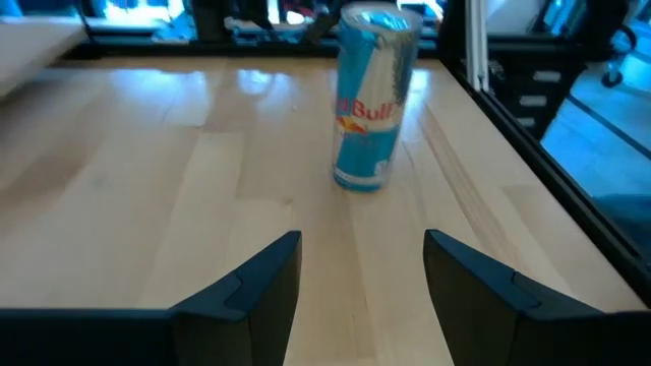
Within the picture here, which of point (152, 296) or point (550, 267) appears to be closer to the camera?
point (152, 296)

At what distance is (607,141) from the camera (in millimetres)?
1846

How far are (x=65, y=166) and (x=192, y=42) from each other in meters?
0.266

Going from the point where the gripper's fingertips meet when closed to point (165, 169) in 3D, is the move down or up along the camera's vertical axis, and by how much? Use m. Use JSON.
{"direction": "up", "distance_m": 0.034}

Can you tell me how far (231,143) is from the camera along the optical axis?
32.6 centimetres

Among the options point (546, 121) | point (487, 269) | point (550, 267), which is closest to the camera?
point (487, 269)

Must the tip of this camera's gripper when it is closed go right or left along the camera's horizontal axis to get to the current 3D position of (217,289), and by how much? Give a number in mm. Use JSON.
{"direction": "left", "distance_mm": 32}

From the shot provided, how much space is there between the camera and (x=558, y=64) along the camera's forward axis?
0.526 m

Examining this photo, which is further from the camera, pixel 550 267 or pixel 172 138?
pixel 172 138

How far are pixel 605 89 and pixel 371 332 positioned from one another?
3.031m

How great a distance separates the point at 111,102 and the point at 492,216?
417 mm

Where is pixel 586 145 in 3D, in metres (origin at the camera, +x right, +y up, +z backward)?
(1.426, 0.224, -1.801)

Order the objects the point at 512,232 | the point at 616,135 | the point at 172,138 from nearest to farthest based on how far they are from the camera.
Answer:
the point at 512,232, the point at 172,138, the point at 616,135

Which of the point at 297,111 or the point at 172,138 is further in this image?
the point at 297,111

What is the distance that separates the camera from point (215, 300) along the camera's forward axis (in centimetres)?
6.1

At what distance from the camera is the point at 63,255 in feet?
0.728

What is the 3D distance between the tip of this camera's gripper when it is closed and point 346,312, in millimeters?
110

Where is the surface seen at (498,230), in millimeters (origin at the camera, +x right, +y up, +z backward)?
(134, -35, -258)

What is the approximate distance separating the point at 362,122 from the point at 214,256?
0.464 feet

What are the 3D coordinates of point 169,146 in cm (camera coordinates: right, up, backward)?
(-15.4, 3.8, -31.7)

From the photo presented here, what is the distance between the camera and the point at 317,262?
228mm

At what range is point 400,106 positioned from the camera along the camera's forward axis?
23.9 centimetres

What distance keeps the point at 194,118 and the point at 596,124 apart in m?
2.437

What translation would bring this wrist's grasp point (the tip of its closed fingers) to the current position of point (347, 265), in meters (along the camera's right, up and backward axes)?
(0.003, -0.036, -0.118)

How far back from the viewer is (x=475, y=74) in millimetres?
440

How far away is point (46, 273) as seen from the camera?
21.2 cm

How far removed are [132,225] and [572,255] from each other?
328mm
